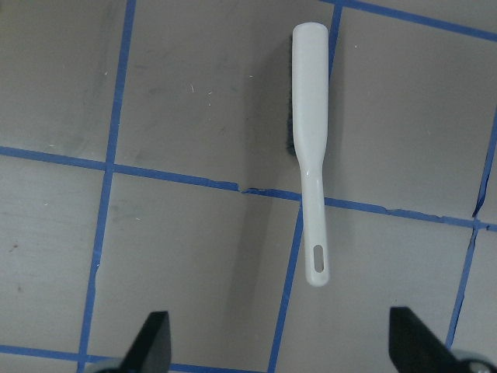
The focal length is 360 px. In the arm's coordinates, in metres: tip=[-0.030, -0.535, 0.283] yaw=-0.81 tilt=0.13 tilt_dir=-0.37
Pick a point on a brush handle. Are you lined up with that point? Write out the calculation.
Brush handle: at (309, 47)
Going straight down, the gripper lands at: (235, 224)
Error right in the picture ≈ 0.078 m
Error up in the picture ≈ 0.194 m
Picture right, in the arm's axes = (cos(yaw), sin(yaw)) = (cos(-0.81), sin(-0.81)) = (0.689, -0.724)
Picture up, in the arm's axes = (-sin(yaw), cos(yaw)) = (0.724, 0.689)
Move = error right × picture right + error up × picture up = 0.078 × (0.689, -0.724) + 0.194 × (0.724, 0.689) = (0.194, 0.077) m
Goal = tip + move = (-0.030, -0.535) + (0.194, 0.077) = (0.164, -0.458) m
Distance to move = √(0.194² + 0.077²) = 0.209 m
Lined up (within 0.02 m)? 0.209 ≥ 0.02, so no
